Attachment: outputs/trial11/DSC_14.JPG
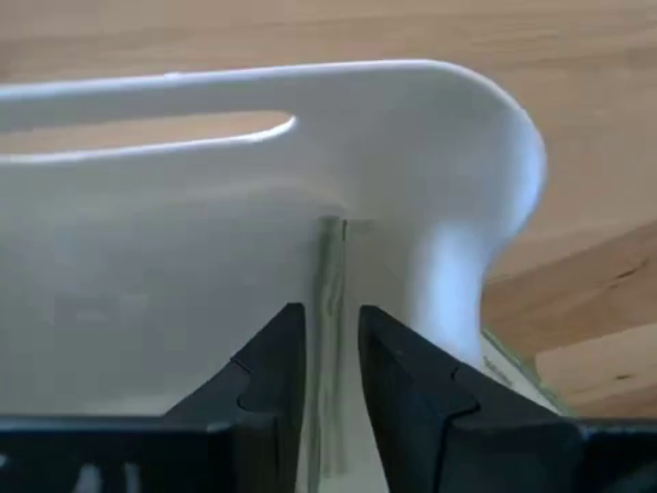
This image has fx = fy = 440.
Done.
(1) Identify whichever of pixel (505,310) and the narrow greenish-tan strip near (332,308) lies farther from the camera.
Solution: Pixel (505,310).
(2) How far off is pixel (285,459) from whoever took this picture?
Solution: Approx. 6.2 cm.
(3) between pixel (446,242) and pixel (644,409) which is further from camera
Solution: Pixel (644,409).
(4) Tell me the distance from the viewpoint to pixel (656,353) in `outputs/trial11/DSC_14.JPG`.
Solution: Approx. 22.0 cm.
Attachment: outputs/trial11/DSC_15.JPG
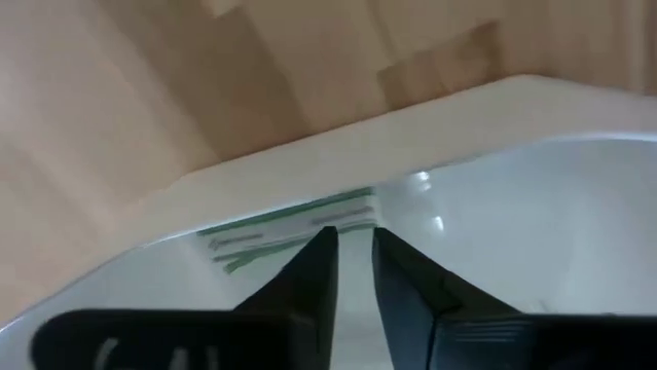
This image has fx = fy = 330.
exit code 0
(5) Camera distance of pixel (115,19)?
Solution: Approx. 12.4 cm.
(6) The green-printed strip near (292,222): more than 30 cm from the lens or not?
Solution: No.
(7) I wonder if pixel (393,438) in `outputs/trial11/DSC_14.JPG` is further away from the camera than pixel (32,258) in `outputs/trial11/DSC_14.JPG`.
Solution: No.
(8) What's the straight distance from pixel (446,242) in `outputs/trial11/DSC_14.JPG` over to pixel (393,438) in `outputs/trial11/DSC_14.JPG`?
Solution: Approx. 7.1 cm.
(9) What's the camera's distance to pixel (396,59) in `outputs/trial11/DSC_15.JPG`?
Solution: Approx. 12.4 cm.
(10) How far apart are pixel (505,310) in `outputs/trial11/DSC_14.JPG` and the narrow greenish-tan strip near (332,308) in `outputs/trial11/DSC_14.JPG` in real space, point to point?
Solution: Approx. 8.2 cm.
